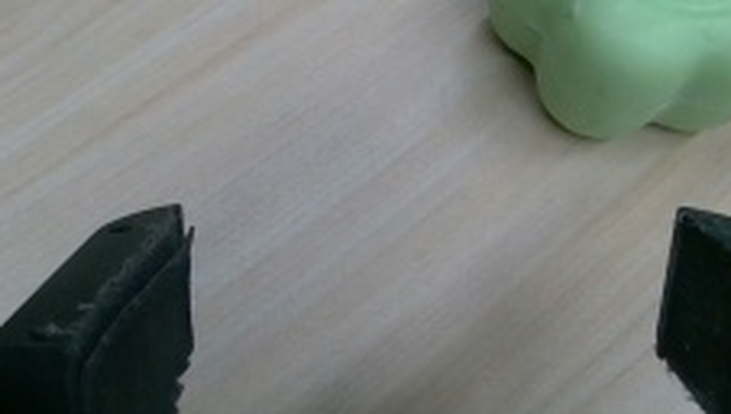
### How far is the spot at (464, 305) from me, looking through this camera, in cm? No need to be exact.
The spot at (464, 305) sits 15 centimetres from the camera.

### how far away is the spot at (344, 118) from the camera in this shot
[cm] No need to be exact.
The z-distance from the camera to the spot at (344, 118) is 16 centimetres.

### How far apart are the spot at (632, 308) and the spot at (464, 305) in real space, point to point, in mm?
A string stretched from the spot at (632, 308) to the spot at (464, 305) would measure 36 millimetres.

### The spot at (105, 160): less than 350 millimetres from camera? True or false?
true

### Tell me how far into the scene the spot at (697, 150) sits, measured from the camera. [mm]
The camera is separated from the spot at (697, 150) by 167 millimetres.

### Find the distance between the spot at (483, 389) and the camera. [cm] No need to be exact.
From where the picture was taken, the spot at (483, 389) is about 14 centimetres away.

